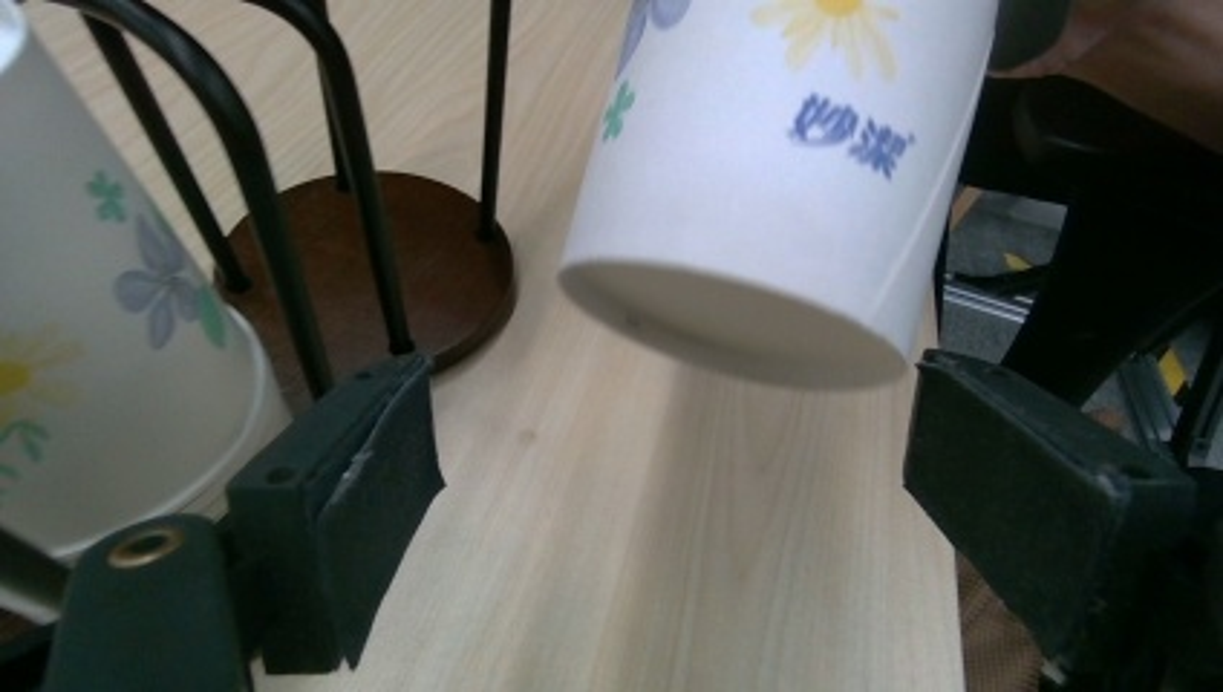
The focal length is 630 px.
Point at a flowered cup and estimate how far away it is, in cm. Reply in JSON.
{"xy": [142, 407], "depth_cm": 11.2}
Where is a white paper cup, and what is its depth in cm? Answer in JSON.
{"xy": [754, 249], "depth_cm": 7.5}
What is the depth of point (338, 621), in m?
0.068
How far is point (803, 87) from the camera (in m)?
0.074
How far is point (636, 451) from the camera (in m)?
0.216
